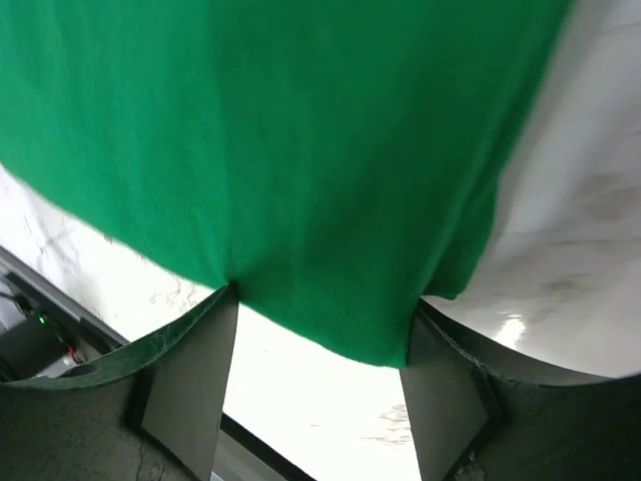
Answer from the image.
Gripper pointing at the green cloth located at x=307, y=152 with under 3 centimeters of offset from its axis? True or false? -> False.
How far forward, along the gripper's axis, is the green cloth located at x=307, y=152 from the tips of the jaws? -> Approximately 2.3 centimeters.
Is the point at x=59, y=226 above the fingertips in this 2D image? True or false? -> True.
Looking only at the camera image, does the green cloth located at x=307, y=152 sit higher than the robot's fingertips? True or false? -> True.
